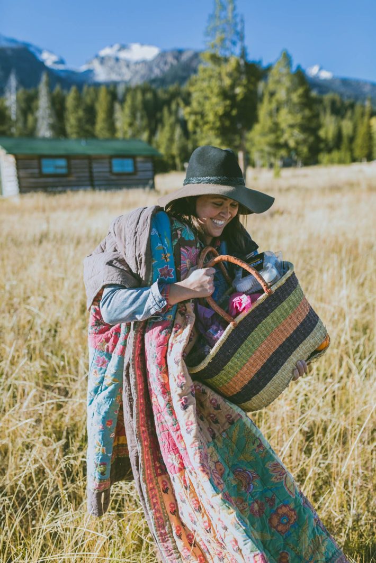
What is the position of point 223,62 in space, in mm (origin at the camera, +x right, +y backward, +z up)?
(1692, -18188, 10379)

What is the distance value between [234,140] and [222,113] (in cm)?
171

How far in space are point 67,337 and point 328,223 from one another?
5.12 metres

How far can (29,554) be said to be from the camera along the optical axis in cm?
167

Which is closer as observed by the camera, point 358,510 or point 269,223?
point 358,510

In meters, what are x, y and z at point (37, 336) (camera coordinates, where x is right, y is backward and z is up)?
(-1.16, -2.97, -0.43)

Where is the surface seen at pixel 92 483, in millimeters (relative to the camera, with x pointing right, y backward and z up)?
(-368, -1489, -784)

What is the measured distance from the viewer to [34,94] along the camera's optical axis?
234 feet

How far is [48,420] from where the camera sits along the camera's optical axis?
7.36 ft

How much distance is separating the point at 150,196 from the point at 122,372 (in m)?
13.3

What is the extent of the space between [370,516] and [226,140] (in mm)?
18791

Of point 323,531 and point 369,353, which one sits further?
point 369,353

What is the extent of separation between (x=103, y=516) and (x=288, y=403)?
1.19 m

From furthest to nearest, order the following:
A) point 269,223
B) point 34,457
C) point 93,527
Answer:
1. point 269,223
2. point 34,457
3. point 93,527

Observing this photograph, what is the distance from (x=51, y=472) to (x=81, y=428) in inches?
11.9

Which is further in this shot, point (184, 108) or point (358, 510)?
point (184, 108)

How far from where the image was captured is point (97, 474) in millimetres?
1469

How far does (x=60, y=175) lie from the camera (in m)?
20.6

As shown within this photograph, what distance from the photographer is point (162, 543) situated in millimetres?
1367

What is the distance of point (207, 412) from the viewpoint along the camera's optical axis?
4.56 feet

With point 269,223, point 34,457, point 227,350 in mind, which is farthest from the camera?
point 269,223

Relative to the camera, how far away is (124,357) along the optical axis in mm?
1410

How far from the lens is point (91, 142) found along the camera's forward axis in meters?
21.9
